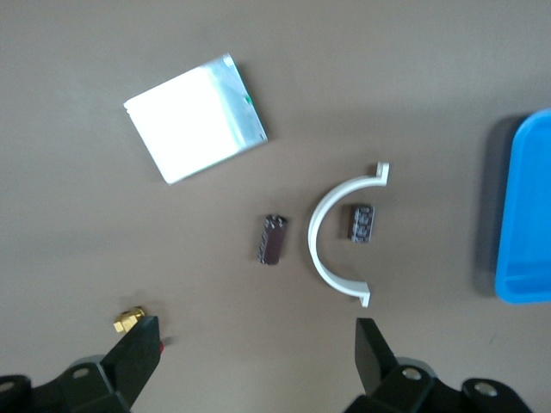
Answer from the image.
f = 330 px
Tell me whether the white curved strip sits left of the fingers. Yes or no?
No.
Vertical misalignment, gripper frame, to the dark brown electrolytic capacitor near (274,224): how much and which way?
0.8 in up.
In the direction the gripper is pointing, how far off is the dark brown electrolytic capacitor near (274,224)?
10.4 in.
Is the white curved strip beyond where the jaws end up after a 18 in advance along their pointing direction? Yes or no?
No.
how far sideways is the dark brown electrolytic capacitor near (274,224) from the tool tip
0.2 in to the right.
